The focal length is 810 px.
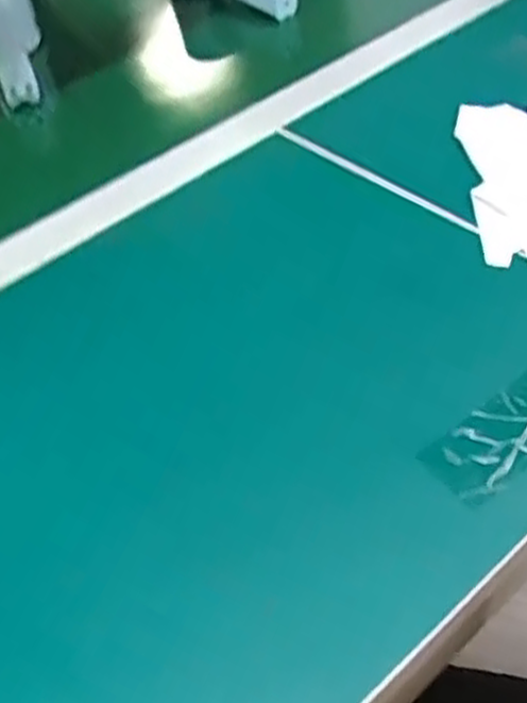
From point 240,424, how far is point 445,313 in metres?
0.169

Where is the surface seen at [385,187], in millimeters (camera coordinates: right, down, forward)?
(84, -111, 574)

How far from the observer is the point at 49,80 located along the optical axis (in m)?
0.826

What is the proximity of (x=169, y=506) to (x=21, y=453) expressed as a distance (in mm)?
107

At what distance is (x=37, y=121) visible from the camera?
73.9 centimetres

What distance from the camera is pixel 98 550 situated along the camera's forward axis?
0.574 meters

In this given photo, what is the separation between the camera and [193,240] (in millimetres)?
610

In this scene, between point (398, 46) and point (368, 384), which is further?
point (398, 46)

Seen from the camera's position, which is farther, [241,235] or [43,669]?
[241,235]

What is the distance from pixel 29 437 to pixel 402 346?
26.0 cm

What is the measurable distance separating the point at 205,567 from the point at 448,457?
25.7 centimetres

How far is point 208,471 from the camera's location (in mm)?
590

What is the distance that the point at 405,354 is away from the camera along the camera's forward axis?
21.84 inches

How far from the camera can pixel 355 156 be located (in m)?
0.594

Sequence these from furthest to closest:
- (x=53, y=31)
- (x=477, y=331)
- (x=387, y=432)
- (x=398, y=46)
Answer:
(x=53, y=31) > (x=398, y=46) > (x=387, y=432) > (x=477, y=331)

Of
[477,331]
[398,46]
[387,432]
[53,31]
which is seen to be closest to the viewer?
[477,331]

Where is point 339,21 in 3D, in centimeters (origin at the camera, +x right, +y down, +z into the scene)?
(9.6, -39.9, 105.6)

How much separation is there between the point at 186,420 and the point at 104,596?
0.137 metres

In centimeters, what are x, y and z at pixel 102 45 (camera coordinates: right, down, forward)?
(-18.7, -35.6, 103.9)

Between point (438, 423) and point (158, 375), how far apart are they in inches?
7.85

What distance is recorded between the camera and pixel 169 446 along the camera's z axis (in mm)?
587

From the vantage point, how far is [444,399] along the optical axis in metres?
0.537

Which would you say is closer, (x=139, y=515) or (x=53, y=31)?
(x=139, y=515)
